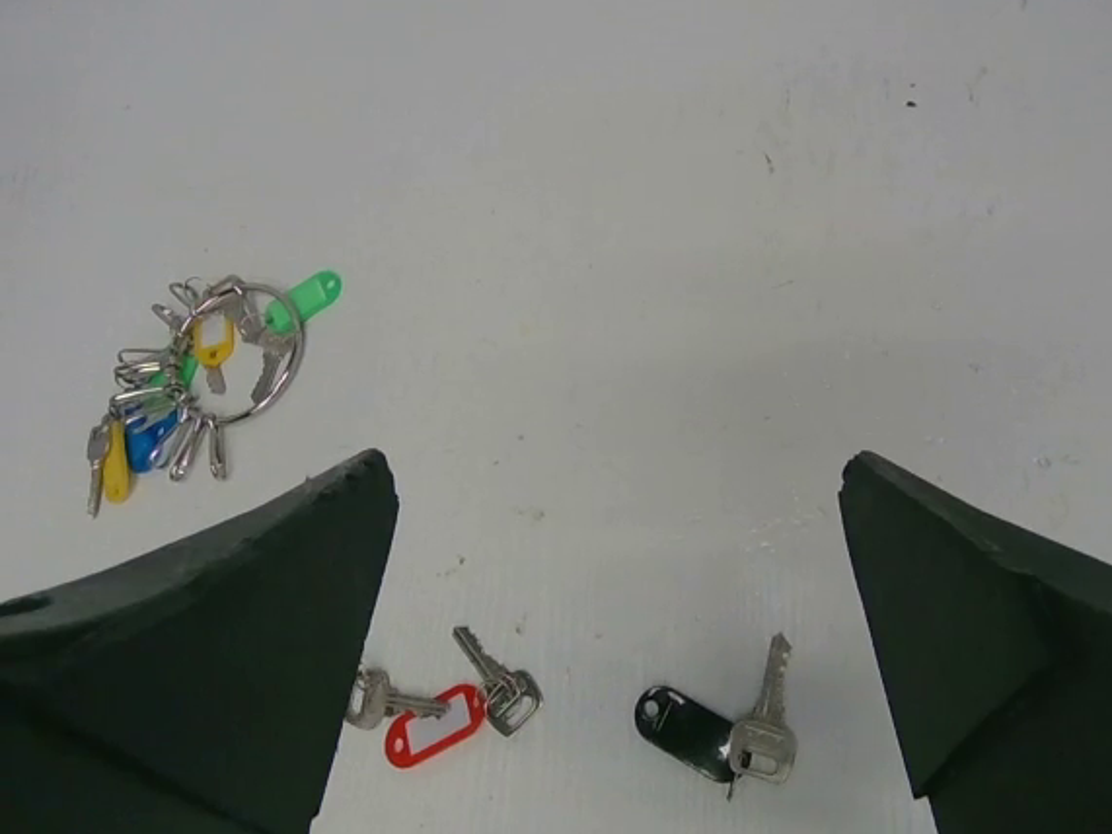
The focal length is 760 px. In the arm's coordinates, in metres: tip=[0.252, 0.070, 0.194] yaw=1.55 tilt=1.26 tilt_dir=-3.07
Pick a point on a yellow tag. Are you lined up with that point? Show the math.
Yellow tag: at (113, 464)
Where the gripper would land if it went straight down: (742, 573)
Gap right in the image ≈ -0.345 m
Gap up in the image ≈ 0.066 m
Image right, in the arm's axes = (cos(yaw), sin(yaw)) = (cos(1.55), sin(1.55)) = (0.021, 1.000)
Image up, in the arm's axes = (-sin(yaw), cos(yaw)) = (-1.000, 0.021)
Move = gap right · image right + gap up · image up = -0.345 · (0.021, 1.000) + 0.066 · (-1.000, 0.021) = (-0.073, -0.344) m
Goal = tip + move = (0.252, 0.070) + (-0.073, -0.344) = (0.179, -0.274) m
Distance to move = √((-0.073)² + (-0.344)²) = 0.352 m
Lined up (within 0.02 m)? 0.352 ≥ 0.02, so no
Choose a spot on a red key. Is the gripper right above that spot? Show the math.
Red key: at (417, 737)
Where the gripper would land if it went straight down: (742, 573)
Gap right in the image ≈ -0.143 m
Gap up in the image ≈ -0.066 m
Image right, in the arm's axes = (cos(yaw), sin(yaw)) = (cos(1.55), sin(1.55)) = (0.021, 1.000)
Image up, in the arm's axes = (-sin(yaw), cos(yaw)) = (-1.000, 0.021)
Move = gap right · image right + gap up · image up = -0.143 · (0.021, 1.000) + (-0.066) · (-1.000, 0.021) = (0.063, -0.144) m
Goal = tip + move = (0.252, 0.070) + (0.063, -0.144) = (0.315, -0.074) m
Distance to move = √(0.063² + (-0.144)²) = 0.157 m
Lined up (within 0.02 m)? 0.157 ≥ 0.02, so no
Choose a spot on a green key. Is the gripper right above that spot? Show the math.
Green key: at (318, 293)
Where the gripper would land if it went straight down: (742, 573)
Gap right in the image ≈ -0.229 m
Gap up in the image ≈ 0.158 m
Image right, in the arm's axes = (cos(yaw), sin(yaw)) = (cos(1.55), sin(1.55)) = (0.021, 1.000)
Image up, in the arm's axes = (-sin(yaw), cos(yaw)) = (-1.000, 0.021)
Move = gap right · image right + gap up · image up = -0.229 · (0.021, 1.000) + 0.158 · (-1.000, 0.021) = (-0.163, -0.226) m
Goal = tip + move = (0.252, 0.070) + (-0.163, -0.226) = (0.089, -0.156) m
Distance to move = √((-0.163)² + (-0.226)²) = 0.279 m
Lined up (within 0.02 m)? 0.279 ≥ 0.02, so no
